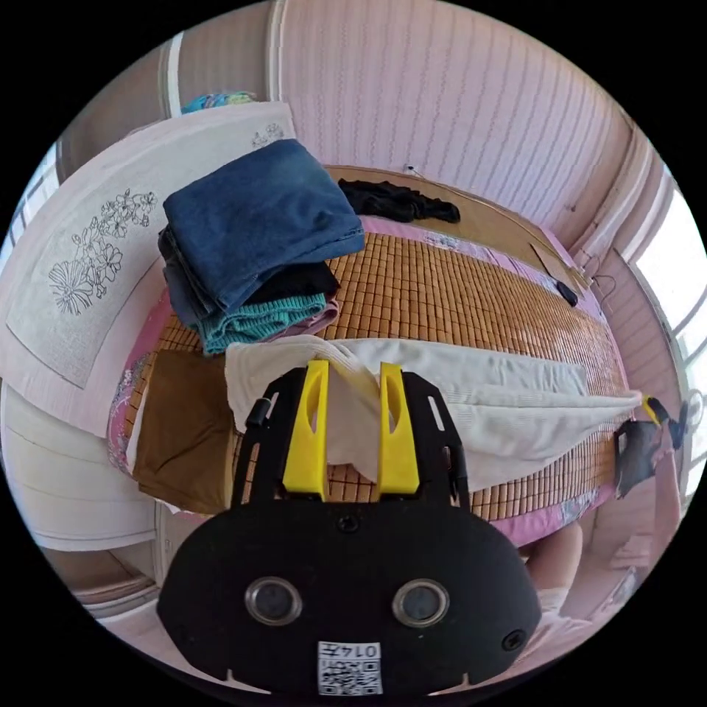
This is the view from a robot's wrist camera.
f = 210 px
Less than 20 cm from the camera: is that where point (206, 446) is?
no
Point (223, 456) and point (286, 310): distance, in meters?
Around 0.289 m.
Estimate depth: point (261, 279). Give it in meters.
0.271 m from the camera.
